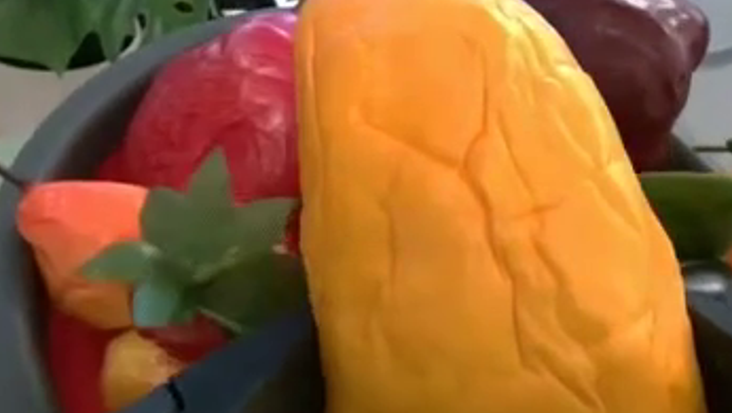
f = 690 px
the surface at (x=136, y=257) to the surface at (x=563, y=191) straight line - 8.7 centimeters.
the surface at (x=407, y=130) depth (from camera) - 8.8 centimeters.
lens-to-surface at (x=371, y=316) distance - 8.7 centimeters.
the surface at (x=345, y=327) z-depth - 8.8 centimeters.
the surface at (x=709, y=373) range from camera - 8.7 centimeters.
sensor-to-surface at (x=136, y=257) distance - 13.8 centimeters.
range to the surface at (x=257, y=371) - 7.9 centimeters.
